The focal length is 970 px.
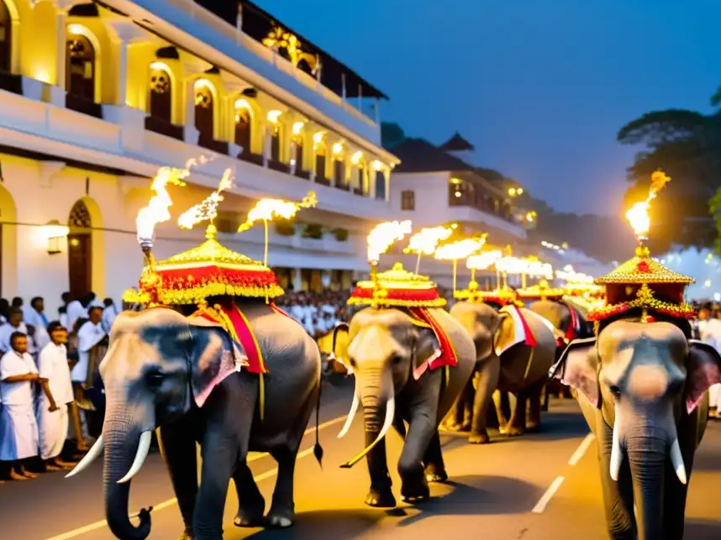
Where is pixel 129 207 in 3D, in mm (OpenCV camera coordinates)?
(-4709, -1286, 19960)

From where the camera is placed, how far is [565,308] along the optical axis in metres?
16.8

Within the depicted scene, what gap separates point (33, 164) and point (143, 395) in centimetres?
1134

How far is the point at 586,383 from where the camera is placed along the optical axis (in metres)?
7.07

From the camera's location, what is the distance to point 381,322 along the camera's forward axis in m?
9.37

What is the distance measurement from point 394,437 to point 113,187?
8.94 metres

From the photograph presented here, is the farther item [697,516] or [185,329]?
[697,516]

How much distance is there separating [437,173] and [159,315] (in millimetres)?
42028

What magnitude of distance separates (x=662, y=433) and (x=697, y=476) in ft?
16.6

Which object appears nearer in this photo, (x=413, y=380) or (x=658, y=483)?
(x=658, y=483)

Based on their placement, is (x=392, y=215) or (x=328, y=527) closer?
(x=328, y=527)

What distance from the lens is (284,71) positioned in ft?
96.3

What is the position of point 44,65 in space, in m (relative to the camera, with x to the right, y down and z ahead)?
(-5.50, -3.58, 17.09)

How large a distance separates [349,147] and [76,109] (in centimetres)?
1853

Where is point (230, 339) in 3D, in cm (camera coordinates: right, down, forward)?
(-96, 51, 719)

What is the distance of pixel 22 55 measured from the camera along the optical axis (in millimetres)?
16611

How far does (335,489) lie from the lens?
1002 centimetres

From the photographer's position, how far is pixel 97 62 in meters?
19.1

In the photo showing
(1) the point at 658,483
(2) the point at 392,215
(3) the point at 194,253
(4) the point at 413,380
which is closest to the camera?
(1) the point at 658,483

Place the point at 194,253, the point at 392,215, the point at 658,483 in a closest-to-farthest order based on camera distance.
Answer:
1. the point at 658,483
2. the point at 194,253
3. the point at 392,215

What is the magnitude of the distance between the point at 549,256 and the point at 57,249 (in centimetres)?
5803

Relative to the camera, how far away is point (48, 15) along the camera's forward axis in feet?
56.2

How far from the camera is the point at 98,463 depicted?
12045 mm
